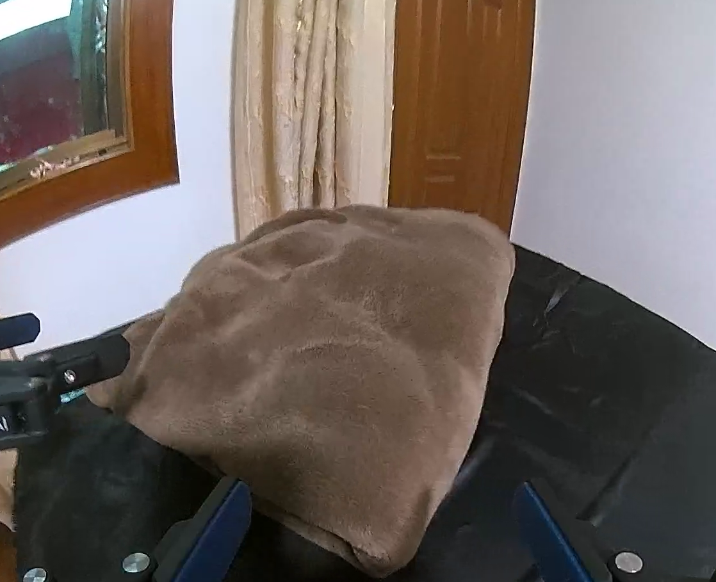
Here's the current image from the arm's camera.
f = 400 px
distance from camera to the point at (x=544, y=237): 1705 mm.
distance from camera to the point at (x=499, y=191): 1626 mm.
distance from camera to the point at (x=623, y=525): 159 mm.
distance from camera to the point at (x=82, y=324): 893 mm.
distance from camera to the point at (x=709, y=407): 243 mm.
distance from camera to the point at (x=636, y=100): 1141 mm.
